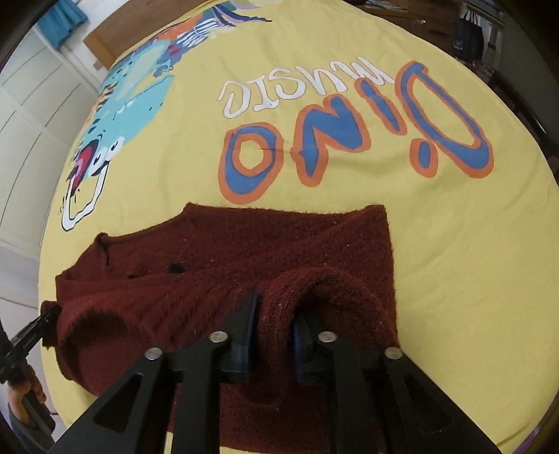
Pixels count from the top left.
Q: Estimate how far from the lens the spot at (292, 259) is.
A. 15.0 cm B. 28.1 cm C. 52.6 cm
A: A.
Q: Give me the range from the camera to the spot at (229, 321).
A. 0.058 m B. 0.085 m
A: B.
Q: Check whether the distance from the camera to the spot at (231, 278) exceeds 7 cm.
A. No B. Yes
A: B.
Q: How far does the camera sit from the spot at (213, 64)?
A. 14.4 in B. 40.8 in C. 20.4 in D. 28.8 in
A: A.
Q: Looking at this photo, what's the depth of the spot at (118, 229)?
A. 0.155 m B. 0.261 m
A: B.
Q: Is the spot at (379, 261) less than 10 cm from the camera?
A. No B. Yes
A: A.
